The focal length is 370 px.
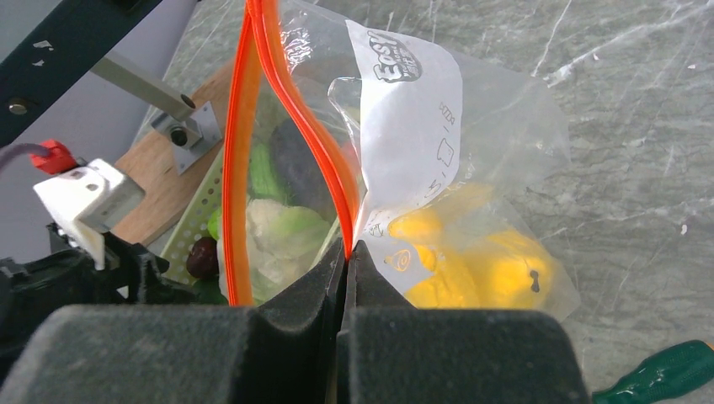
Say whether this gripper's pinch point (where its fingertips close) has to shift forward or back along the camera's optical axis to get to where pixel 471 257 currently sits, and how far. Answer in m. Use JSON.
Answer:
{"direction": "forward", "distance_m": 0.131}

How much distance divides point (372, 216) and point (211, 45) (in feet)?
2.37

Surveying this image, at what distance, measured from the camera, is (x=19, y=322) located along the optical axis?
23.8 cm

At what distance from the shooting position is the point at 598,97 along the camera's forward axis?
0.35 m

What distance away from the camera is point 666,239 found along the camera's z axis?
29.2 cm

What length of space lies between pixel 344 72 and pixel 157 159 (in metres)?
0.61

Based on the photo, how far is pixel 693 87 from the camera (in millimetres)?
320

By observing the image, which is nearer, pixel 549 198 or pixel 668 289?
pixel 668 289

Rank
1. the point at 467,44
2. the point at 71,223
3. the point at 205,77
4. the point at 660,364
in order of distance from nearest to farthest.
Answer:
the point at 71,223 < the point at 660,364 < the point at 467,44 < the point at 205,77

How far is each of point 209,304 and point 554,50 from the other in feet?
1.56

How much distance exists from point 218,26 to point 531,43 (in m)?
0.60

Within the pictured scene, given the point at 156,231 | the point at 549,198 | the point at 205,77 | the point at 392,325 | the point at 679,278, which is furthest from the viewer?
the point at 205,77

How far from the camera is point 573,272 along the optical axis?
313 mm

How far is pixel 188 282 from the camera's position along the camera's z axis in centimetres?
46.7

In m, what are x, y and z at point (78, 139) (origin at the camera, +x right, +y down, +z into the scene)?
(-0.546, -0.117, 0.692)

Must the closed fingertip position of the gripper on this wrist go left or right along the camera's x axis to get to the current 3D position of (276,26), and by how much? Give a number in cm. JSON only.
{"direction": "left", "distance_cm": 2.8}

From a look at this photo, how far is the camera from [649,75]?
1.113 feet

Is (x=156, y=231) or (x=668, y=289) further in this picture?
(x=156, y=231)

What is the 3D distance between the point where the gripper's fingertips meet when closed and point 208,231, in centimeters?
37.4

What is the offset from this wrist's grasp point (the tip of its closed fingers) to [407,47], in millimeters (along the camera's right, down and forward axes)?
(24, -82, 1)

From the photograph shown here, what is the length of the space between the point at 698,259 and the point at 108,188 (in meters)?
0.44

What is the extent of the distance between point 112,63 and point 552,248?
52.2cm

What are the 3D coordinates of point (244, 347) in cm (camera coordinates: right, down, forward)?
(-1.1, 1.3, 3.3)

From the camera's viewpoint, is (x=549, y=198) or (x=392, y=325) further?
(x=549, y=198)

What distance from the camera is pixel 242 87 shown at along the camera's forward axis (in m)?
0.16

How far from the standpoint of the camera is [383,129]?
131 millimetres

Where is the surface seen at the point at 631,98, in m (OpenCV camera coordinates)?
(0.251, -0.095, 0.339)
